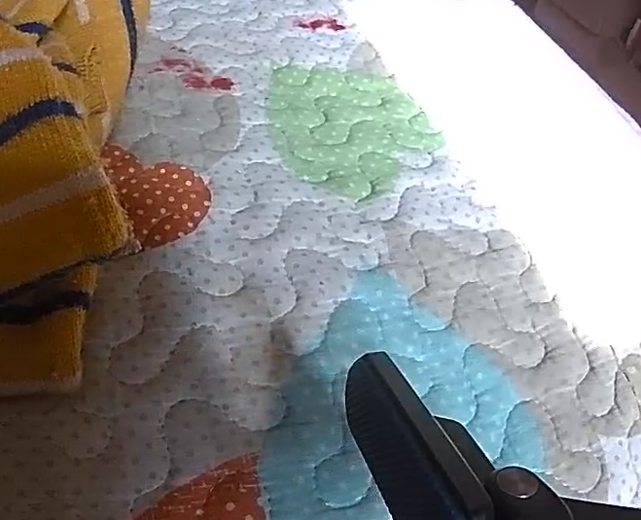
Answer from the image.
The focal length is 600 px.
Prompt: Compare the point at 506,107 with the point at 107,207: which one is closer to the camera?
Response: The point at 107,207.

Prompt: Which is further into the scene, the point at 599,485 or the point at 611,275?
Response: The point at 611,275.

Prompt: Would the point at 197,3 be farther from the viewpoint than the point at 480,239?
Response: Yes.

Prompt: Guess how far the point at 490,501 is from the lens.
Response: Roughly 82 millimeters.

